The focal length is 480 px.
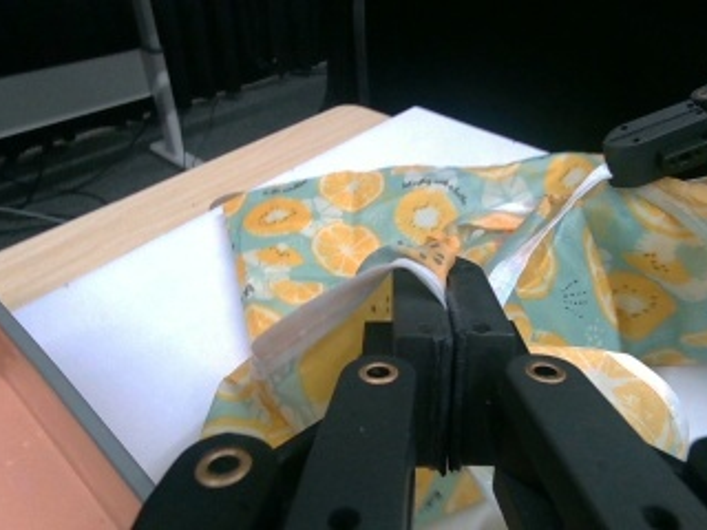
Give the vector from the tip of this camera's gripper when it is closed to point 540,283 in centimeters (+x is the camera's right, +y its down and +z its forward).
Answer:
(5.7, 0.0, 7.5)

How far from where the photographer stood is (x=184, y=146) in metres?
1.833

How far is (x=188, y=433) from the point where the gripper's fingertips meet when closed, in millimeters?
175

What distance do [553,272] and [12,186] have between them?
1918 millimetres

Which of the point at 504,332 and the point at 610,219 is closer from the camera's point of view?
the point at 504,332

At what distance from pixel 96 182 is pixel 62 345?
1609 mm

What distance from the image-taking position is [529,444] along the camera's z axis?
6.1 cm

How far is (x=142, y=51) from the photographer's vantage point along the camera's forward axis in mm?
1554

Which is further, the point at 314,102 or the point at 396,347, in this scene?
the point at 314,102

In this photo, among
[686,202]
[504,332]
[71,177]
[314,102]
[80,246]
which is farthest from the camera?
[314,102]

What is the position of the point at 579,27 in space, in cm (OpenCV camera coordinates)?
(40.0, -41.9, 81.3)

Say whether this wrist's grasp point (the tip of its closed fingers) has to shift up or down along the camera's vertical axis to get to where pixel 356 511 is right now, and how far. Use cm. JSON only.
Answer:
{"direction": "down", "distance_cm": 1.8}

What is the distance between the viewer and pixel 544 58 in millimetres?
892

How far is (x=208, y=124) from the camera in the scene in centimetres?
199.6

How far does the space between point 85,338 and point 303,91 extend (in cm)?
217.6

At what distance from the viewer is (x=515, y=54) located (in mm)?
936

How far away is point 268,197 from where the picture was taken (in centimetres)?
36.8

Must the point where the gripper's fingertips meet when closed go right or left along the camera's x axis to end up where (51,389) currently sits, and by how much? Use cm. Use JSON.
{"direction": "left", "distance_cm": 11.2}

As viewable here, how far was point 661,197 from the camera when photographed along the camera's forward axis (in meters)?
0.190

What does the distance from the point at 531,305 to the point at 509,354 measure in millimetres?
117

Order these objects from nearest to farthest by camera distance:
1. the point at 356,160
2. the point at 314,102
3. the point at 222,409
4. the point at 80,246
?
1. the point at 222,409
2. the point at 80,246
3. the point at 356,160
4. the point at 314,102

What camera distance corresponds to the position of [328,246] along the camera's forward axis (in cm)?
33.6

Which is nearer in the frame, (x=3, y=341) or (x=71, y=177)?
(x=3, y=341)

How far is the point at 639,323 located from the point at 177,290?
264mm

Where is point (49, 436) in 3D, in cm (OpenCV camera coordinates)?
(-14.0, 8.0, 23.2)

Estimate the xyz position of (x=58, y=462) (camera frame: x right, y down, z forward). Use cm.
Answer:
(-13.2, 8.9, 22.4)
